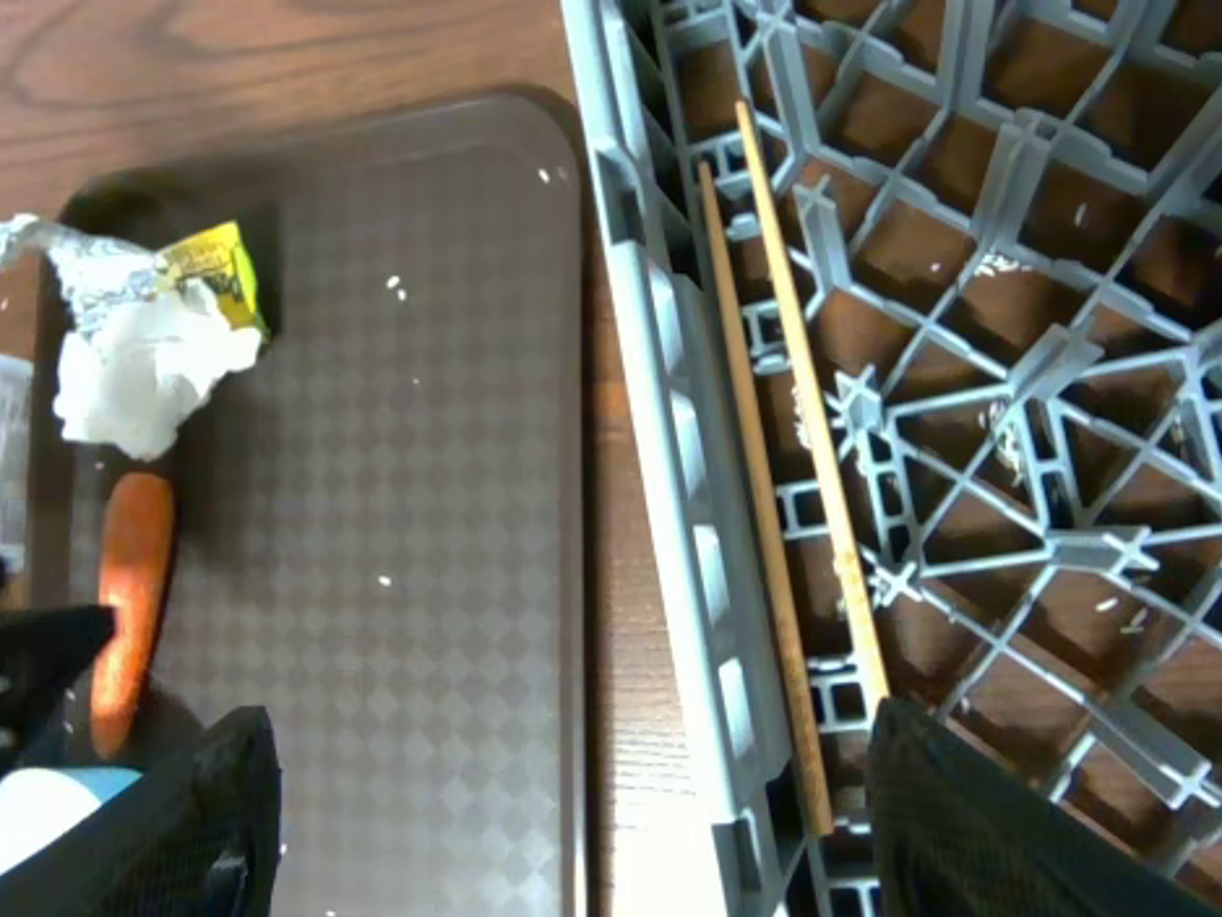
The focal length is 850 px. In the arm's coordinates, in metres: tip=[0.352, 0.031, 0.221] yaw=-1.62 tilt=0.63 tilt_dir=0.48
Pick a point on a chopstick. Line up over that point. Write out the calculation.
Chopstick: pixel (788, 639)
Spot straight below the gripper: (792, 631)
Error right in the picture ≈ -0.001 m
Error up in the picture ≈ -0.003 m
Picture right, in the arm's axes = (cos(yaw), sin(yaw)) = (cos(-1.62), sin(-1.62)) = (-0.049, -0.999)
Picture up, in the arm's axes = (-sin(yaw), cos(yaw)) = (0.999, -0.049)
Move = error right × picture right + error up × picture up = -0.001 × (-0.049, -0.999) + (-0.003) × (0.999, -0.049) = (-0.003, 0.001) m
Goal = tip + move = (0.352, 0.031) + (-0.003, 0.001) = (0.349, 0.032) m
Length of the move = √((-0.003)² + 0.001²) = 0.003 m
Lined up before the move (within 0.02 m)? 0.003 < 0.02, so yes
